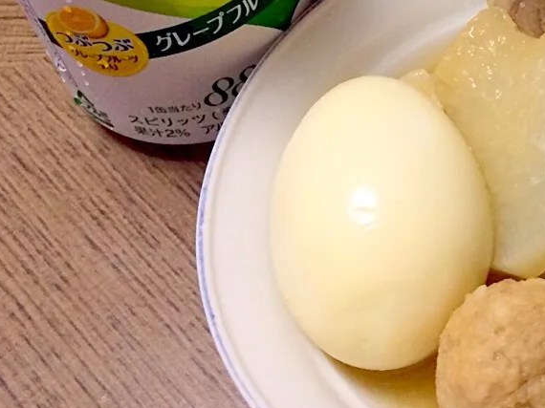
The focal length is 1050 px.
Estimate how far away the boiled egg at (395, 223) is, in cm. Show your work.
Endpoints: (381, 76), (381, 371)
Physical size ~ 5.5 cm
Size in the image = 371 - 76 = 295 px
Depth = focal length * physical size / size in the image = 1050 * 5.5 / 295 = 19.6 cm
